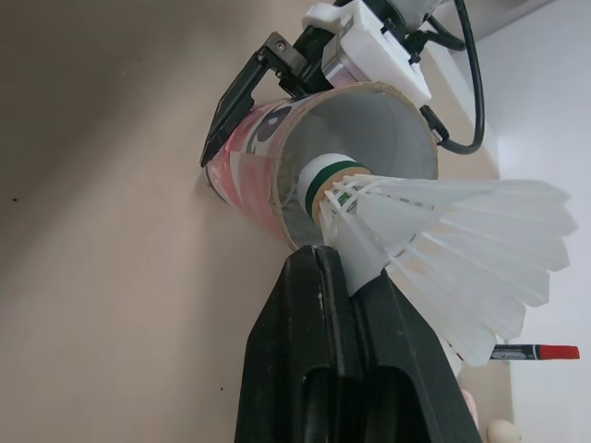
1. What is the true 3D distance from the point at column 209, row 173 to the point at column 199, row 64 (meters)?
0.090m
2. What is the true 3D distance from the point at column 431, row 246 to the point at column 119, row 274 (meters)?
0.166m
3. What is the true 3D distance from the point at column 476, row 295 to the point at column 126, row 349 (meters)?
0.172m
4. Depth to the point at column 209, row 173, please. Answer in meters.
0.236m
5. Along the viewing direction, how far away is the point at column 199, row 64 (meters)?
0.264m
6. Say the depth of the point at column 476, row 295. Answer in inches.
3.8in
